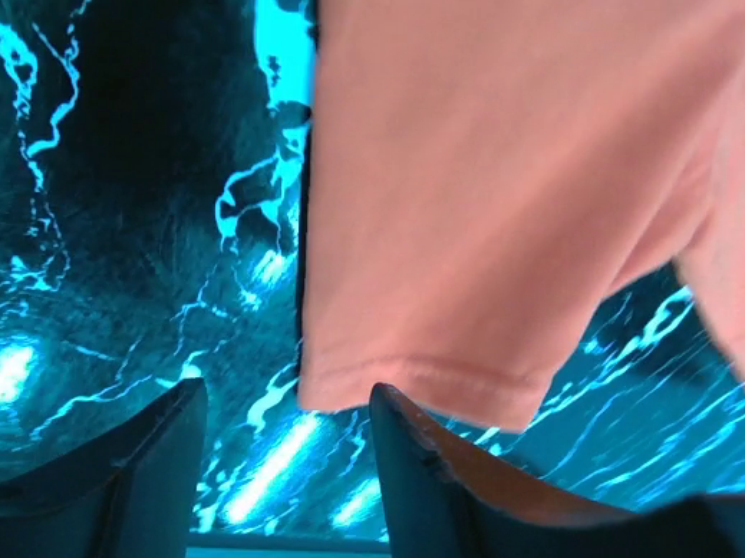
Does aligning the hand with the orange cloth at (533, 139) involve moving right? Yes
How far to go forward till I'm level with the orange cloth? Tell me briefly. Estimated 2.3 inches.
